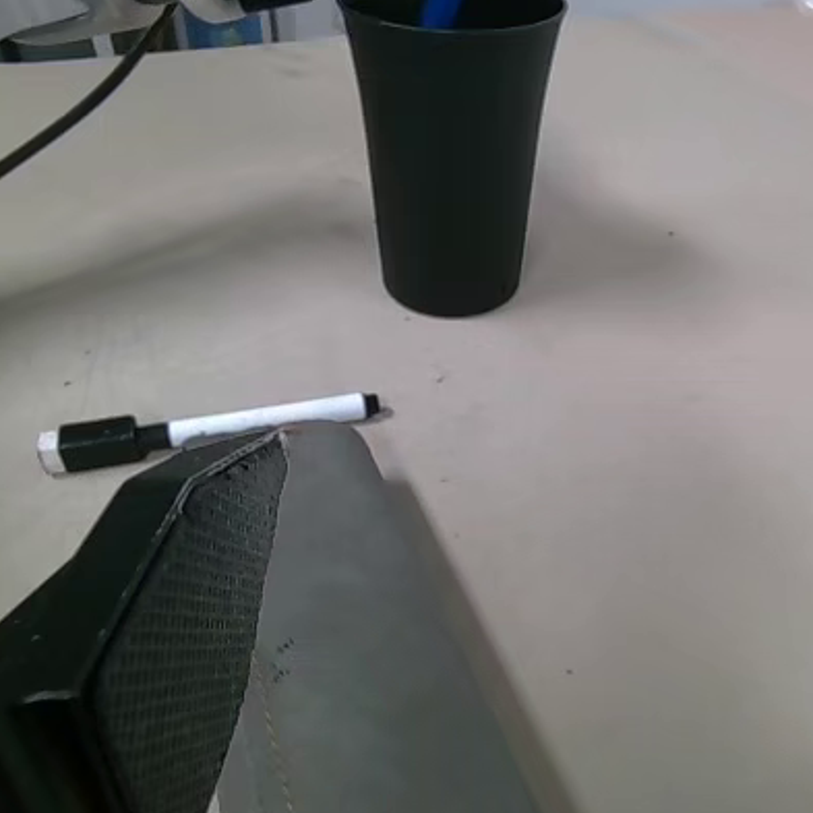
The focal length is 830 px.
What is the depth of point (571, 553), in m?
0.244
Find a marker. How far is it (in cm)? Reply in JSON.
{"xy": [87, 445], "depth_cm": 26.0}
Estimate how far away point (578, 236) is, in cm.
40.2
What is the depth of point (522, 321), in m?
0.344
